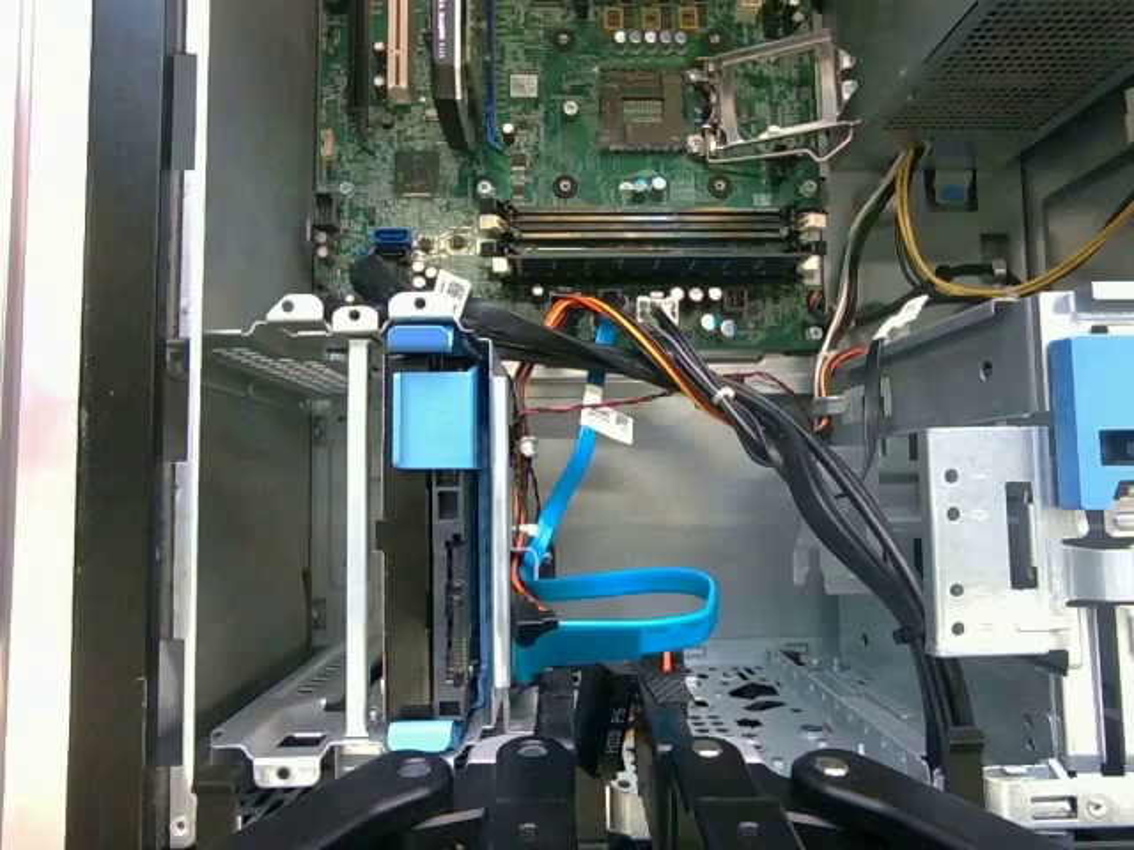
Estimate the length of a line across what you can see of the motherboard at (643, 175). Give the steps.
True size: about 24.3 cm
Endpoints: (318, 175), (819, 175)
Apparent size = 819 - 318 = 501 px
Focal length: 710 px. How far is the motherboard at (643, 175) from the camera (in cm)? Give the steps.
Distance = focal length * true size / apparent size = 710 * 24.3 / 501 = 34.4 cm
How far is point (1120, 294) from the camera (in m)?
0.184
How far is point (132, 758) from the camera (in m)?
0.166
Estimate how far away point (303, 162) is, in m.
0.319
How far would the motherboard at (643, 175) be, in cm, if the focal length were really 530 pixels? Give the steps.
Distance = focal length * true size / apparent size = 530 * 24.3 / 501 = 25.7 cm
